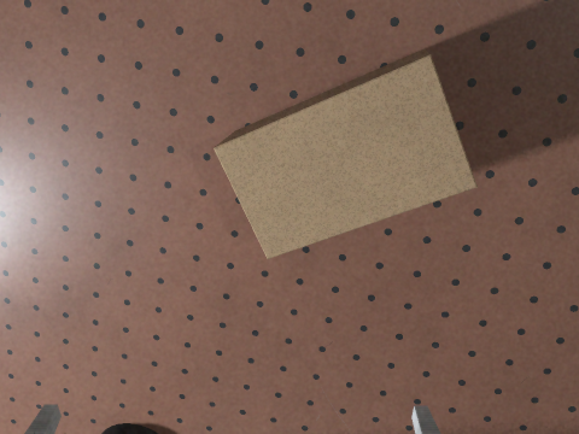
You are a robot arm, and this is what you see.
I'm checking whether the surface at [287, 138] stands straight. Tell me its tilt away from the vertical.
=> approximately 90°
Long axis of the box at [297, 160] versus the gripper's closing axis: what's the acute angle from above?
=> approximately 25°
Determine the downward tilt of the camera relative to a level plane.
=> approximately 67°
